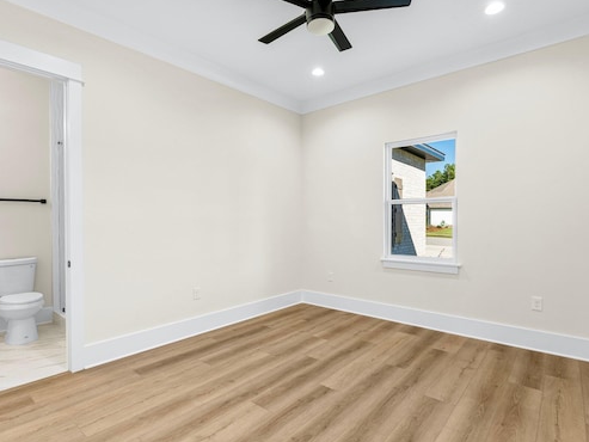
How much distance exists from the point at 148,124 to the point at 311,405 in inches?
109

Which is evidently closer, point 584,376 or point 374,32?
point 584,376

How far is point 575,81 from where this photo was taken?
288 cm

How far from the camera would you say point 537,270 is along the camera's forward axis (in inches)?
121

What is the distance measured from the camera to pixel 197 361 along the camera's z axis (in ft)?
9.65

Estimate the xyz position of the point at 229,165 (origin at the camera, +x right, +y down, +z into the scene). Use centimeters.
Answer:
(-75, -65, 399)

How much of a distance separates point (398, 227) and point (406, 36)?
6.87ft

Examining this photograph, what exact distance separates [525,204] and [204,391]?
3196mm

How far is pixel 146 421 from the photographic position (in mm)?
2083

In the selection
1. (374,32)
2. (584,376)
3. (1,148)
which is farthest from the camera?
(1,148)

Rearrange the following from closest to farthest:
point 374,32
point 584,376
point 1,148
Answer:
point 584,376 → point 374,32 → point 1,148

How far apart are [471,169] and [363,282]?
1846 millimetres

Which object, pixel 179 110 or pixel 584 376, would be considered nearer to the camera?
pixel 584 376

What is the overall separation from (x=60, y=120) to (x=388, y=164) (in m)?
3.98

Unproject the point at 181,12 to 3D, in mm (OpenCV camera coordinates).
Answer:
(-936, -1726, 2850)

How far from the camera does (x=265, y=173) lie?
4.44 metres

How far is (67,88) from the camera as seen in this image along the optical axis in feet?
9.03

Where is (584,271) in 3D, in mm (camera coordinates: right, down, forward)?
(2503, 438, 2840)

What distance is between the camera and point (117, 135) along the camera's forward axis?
3035 mm

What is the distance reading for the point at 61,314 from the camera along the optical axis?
160 inches

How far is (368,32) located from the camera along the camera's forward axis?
122 inches

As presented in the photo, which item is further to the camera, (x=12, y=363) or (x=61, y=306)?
(x=61, y=306)

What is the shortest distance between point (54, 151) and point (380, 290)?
431 cm
